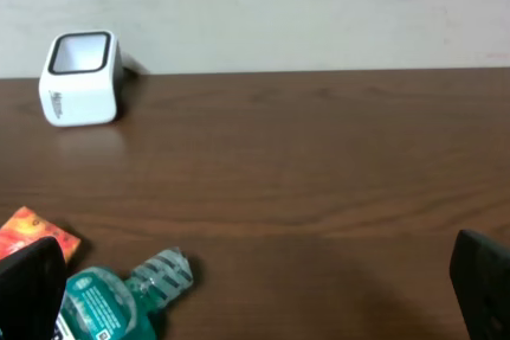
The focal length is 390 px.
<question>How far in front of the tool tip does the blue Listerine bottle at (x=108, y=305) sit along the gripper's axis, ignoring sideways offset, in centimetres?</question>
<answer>8.8</answer>
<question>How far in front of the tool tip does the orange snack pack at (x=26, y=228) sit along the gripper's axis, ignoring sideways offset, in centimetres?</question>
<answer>14.7</answer>
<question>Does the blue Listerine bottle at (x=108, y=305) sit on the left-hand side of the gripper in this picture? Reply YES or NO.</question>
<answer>YES.</answer>
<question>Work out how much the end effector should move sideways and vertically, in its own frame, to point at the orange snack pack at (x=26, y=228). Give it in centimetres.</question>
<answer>left 16.2, down 10.7</answer>
